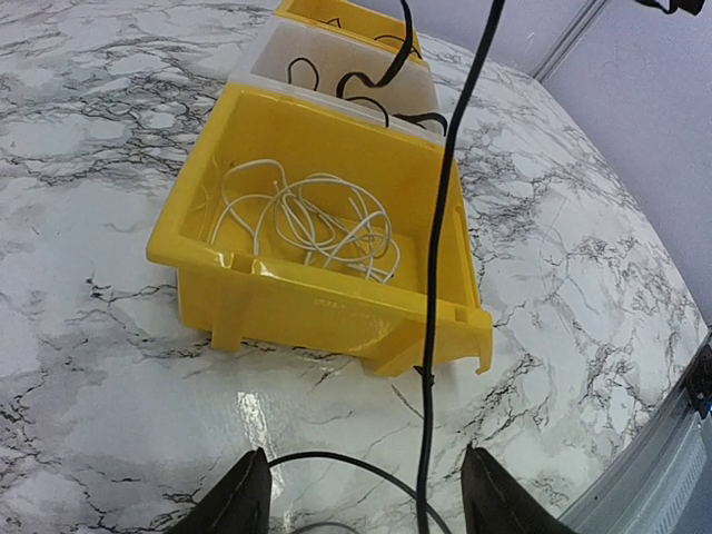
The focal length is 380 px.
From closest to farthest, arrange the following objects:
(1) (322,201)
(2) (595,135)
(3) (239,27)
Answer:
(1) (322,201) < (3) (239,27) < (2) (595,135)

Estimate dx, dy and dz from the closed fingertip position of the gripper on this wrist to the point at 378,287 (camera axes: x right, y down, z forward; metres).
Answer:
(0.005, -0.048, 0.048)

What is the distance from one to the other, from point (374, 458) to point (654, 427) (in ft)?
1.079

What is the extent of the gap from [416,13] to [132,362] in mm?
713

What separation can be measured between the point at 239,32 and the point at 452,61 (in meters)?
0.369

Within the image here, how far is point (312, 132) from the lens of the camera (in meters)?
0.198

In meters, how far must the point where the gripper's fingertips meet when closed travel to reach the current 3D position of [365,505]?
0.099

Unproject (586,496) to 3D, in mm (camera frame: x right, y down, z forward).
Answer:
(172, 171, 219)

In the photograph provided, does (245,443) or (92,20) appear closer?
(245,443)

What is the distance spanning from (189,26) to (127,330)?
364mm

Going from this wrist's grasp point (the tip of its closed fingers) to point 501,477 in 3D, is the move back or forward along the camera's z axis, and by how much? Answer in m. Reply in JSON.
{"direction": "back", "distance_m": 0.020}

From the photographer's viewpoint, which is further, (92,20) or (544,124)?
(544,124)

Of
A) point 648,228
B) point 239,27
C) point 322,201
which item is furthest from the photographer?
point 648,228

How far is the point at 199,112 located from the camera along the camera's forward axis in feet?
0.874

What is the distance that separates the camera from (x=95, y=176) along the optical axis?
7.90 inches

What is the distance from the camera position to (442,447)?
201 mm

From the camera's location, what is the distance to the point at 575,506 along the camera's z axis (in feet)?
0.692

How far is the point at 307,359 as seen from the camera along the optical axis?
200 mm

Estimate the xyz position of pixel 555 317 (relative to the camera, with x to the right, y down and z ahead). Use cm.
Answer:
(17.2, 3.9, 30.5)

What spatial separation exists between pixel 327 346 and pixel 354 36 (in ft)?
0.801

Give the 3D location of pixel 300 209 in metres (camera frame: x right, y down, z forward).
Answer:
(-0.040, -0.042, 0.240)

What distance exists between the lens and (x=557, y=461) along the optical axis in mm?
226

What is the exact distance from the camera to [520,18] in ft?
2.120

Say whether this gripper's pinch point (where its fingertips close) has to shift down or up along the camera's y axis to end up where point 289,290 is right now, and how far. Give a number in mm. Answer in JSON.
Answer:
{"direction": "up", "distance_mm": 47}

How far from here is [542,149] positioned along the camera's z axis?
0.505m

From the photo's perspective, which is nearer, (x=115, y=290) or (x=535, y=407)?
(x=115, y=290)

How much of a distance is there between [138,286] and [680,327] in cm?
66.7
